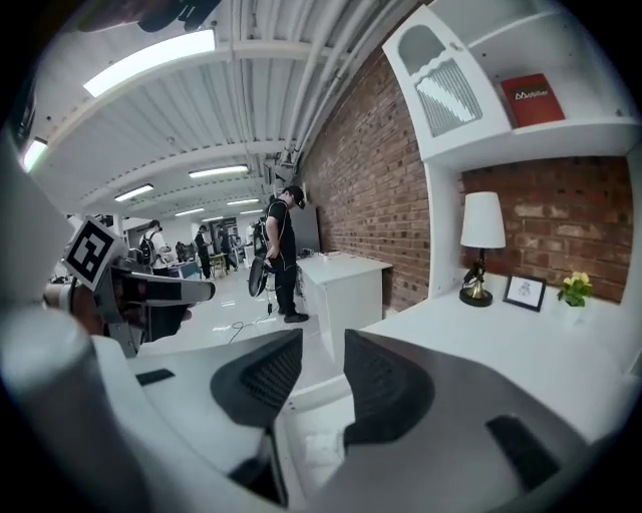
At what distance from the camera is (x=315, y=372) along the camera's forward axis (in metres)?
1.02

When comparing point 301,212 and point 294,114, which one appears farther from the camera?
point 301,212

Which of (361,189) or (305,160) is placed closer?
(361,189)

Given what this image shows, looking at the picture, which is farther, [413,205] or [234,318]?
[234,318]

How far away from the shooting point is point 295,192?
1.60 metres

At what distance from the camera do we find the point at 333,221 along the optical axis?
203.8 cm

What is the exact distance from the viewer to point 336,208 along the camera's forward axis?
1.88 metres

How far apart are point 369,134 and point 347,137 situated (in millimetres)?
389

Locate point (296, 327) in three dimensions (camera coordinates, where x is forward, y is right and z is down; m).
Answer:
(1.656, -0.312, 0.847)

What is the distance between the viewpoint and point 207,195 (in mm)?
3889

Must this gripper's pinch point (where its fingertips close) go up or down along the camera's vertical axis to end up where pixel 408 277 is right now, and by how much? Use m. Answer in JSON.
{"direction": "down", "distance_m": 0.102}

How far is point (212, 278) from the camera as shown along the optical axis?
403.1cm

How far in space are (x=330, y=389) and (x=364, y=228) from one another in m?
1.26

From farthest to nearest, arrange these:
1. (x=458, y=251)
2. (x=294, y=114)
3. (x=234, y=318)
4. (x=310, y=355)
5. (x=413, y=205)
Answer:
(x=234, y=318), (x=294, y=114), (x=310, y=355), (x=413, y=205), (x=458, y=251)

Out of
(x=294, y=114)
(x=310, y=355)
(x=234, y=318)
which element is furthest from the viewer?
(x=234, y=318)

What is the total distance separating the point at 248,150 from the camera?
7.948ft

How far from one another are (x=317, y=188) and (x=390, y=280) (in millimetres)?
1940

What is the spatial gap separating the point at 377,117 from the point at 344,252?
140.8 cm

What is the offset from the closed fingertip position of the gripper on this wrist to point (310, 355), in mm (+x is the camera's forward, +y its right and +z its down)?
(1104, -107, 850)

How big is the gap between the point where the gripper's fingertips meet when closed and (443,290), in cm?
65.9

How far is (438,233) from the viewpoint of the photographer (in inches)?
18.19

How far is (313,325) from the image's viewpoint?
5.464 ft

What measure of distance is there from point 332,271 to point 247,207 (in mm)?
4281

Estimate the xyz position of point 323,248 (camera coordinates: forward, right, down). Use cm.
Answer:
(264.2, 0.6, -10.1)

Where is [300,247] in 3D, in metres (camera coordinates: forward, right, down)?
(2.482, -0.376, -0.112)

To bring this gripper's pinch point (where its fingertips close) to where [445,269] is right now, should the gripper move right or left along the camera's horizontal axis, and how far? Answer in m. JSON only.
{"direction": "right", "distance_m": 0.495}

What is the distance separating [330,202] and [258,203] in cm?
328.0
